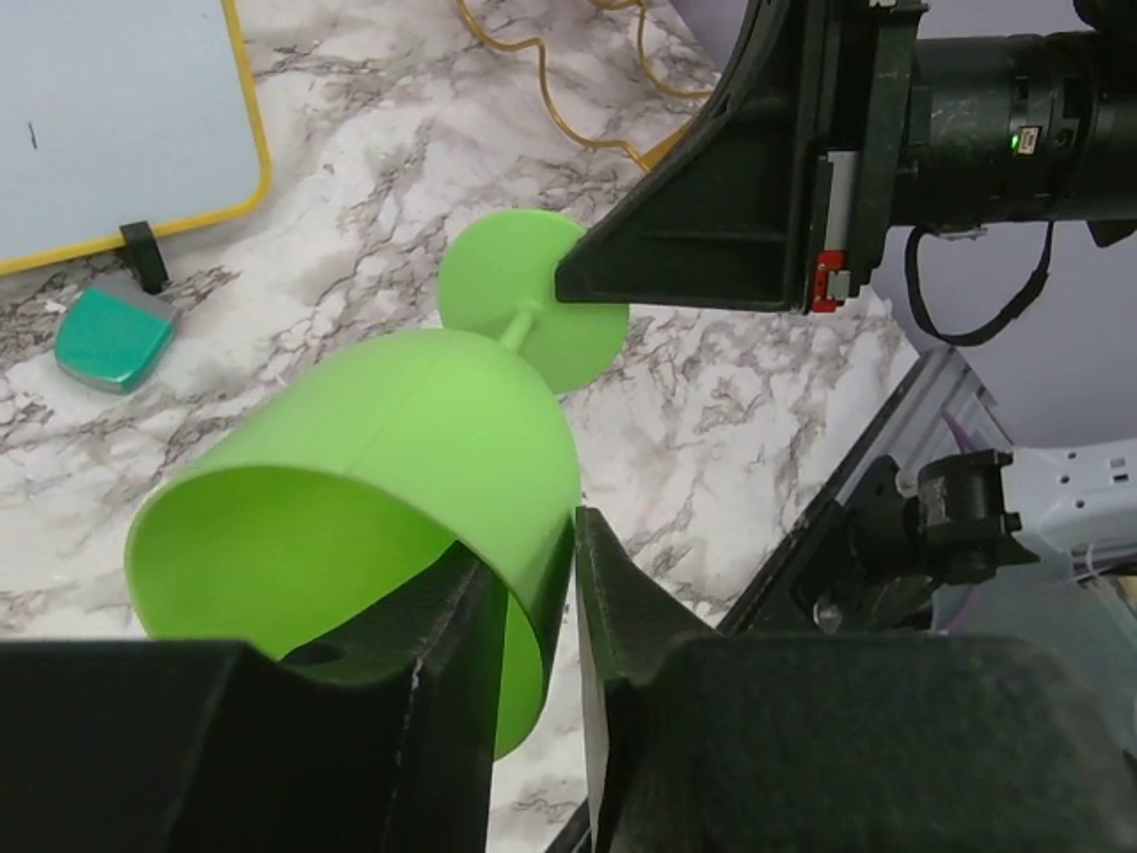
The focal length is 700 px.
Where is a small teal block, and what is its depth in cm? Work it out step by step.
Pixel: (116, 333)
Edges: (83, 381), (143, 291)
Span in the image = √((143 - 83)² + (381 - 291)²) = 108 px
True span ≈ 5.5 cm
Depth = focal length × true span / span in the image = 700 × 5.5 / 108 = 35.6 cm
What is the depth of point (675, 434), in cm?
54.4
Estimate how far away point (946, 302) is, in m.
0.754
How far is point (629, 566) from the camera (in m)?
0.108
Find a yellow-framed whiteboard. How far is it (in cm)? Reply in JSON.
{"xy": [128, 96], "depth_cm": 32.8}
